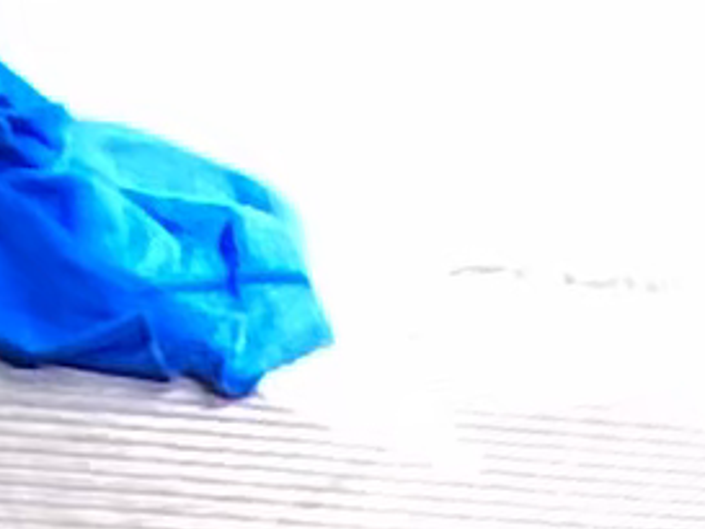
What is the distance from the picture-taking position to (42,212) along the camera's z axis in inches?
29.30

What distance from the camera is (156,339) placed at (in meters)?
0.704

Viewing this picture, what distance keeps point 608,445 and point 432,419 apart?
0.069m

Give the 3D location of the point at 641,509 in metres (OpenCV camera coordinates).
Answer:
(0.110, 0.093, 0.668)

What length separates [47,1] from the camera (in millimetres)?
824

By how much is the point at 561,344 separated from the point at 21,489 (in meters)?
0.218

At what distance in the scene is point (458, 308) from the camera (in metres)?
0.739

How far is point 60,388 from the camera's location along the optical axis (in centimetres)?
69.8

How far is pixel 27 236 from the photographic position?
739 millimetres

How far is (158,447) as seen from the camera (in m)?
0.674

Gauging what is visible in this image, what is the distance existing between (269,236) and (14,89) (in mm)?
156

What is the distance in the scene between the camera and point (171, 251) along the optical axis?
0.756 metres

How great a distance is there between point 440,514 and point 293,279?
0.394 ft

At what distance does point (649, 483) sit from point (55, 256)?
256mm

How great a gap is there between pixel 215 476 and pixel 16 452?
7.4cm

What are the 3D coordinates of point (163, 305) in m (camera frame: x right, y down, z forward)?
(-0.076, 0.017, 0.731)

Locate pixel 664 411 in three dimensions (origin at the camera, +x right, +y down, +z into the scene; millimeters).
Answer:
(124, 59, 696)

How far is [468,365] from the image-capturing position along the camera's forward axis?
2.305 ft
